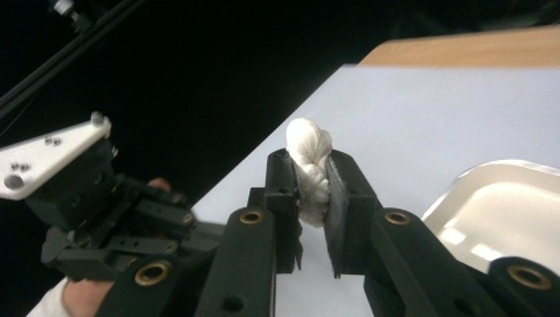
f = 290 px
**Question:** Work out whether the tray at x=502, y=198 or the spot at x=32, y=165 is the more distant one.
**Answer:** I'd go with the tray at x=502, y=198.

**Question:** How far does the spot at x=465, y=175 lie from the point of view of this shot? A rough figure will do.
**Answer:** 0.22 metres.

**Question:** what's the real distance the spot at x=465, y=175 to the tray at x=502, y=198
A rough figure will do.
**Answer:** Roughly 0.03 metres in a straight line.

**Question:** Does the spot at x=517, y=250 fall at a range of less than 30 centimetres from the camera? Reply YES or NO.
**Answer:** YES

